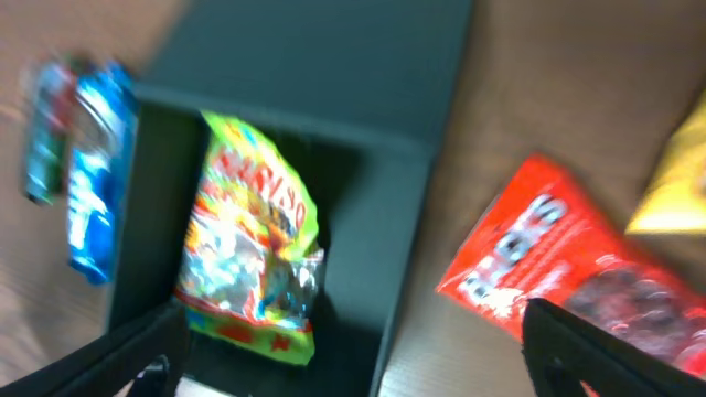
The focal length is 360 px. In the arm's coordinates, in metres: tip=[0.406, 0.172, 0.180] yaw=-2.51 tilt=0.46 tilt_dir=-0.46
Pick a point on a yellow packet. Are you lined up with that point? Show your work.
Yellow packet: at (670, 213)
Going straight down, the gripper lands at: (404, 236)
Gap right in the picture ≈ 0.160 m
Gap up in the picture ≈ 0.023 m
Picture right, in the arm's axes = (cos(yaw), sin(yaw)) = (cos(-2.51), sin(-2.51)) = (-0.807, -0.590)
Picture up, in the arm's axes = (-sin(yaw), cos(yaw)) = (0.590, -0.807)
Move = gap right · picture right + gap up · picture up = 0.160 · (-0.807, -0.590) + 0.023 · (0.590, -0.807) = (-0.116, -0.113) m
New position = tip + move = (0.406, 0.172) + (-0.116, -0.113) = (0.290, 0.059) m
Length of the move = √((-0.116)² + (-0.113)²) = 0.162 m
Lined up (within 0.02 m)? 0.162 ≥ 0.02, so no
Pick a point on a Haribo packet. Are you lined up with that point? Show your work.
Haribo packet: at (254, 254)
Going straight down, the gripper lands at: (404, 236)
Gap right in the picture ≈ -0.109 m
Gap up in the picture ≈ -0.013 m
Picture right, in the arm's axes = (cos(yaw), sin(yaw)) = (cos(-2.51), sin(-2.51)) = (-0.807, -0.590)
Picture up, in the arm's axes = (-sin(yaw), cos(yaw)) = (0.590, -0.807)
Move = gap right · picture right + gap up · picture up = -0.109 · (-0.807, -0.590) + (-0.013) · (0.590, -0.807) = (0.080, 0.075) m
New position = tip + move = (0.406, 0.172) + (0.080, 0.075) = (0.486, 0.247) m
Length of the move = √(0.080² + 0.075²) = 0.110 m
Lined up (within 0.02 m)? 0.110 ≥ 0.02, so no
